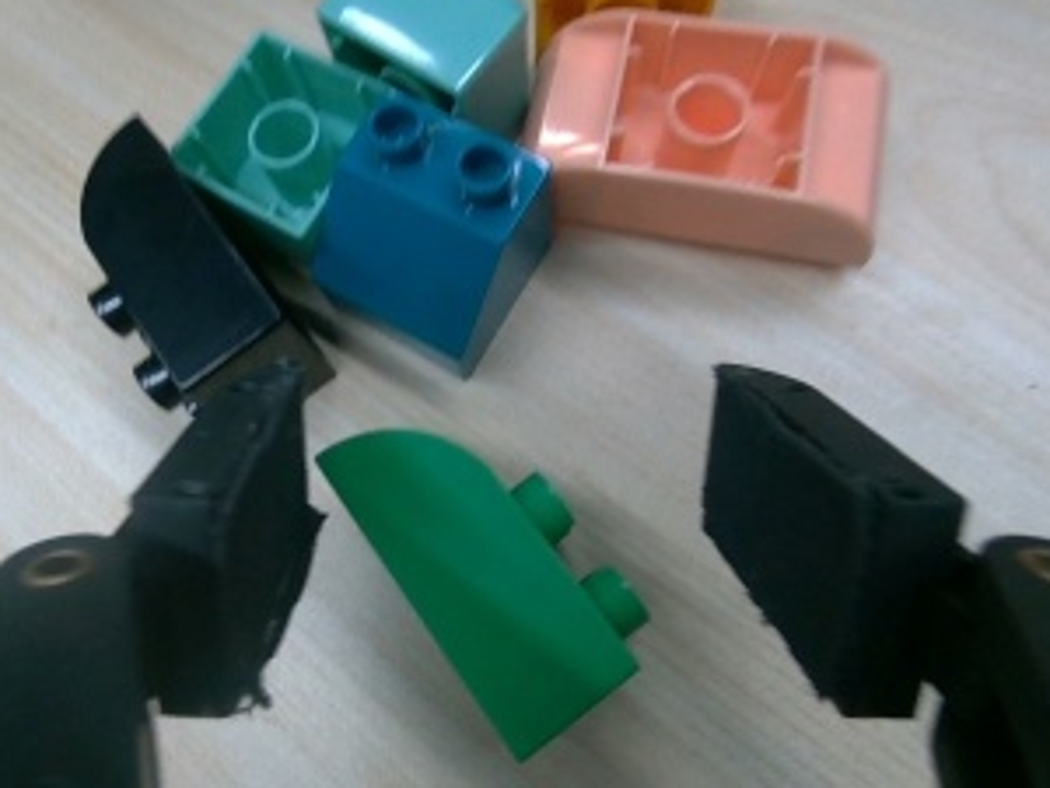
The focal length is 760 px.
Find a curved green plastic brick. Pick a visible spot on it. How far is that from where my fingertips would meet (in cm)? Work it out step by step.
Where the fingertips would meet: pixel (503, 411), depth ≈ 11.2 cm
Curved green plastic brick: pixel (530, 628), depth ≈ 9.6 cm
Forward = object depth - fingertip depth = 9.6 - 11.2 = -1.6 cm
Right of the fingertips ≈ 0.2 cm
Down from the fingertips ≈ 2.7 cm
Total distance = √(forward² + right² + down²) = √((-1.6)² + 0.2² + 2.7²) = 3.1 cm
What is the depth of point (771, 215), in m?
0.124
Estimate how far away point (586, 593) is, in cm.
9.8
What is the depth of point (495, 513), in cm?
10.1
